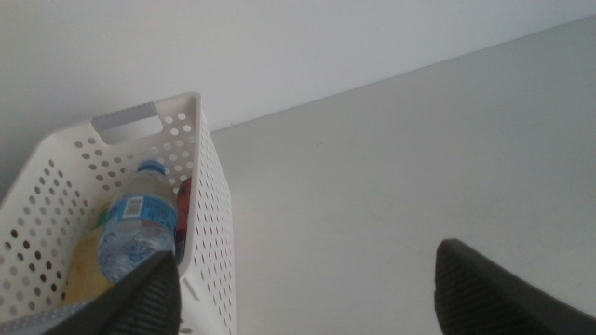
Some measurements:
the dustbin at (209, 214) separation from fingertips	272 mm
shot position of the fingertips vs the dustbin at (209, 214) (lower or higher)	lower
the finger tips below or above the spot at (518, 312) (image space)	above
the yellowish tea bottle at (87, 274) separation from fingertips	394 mm
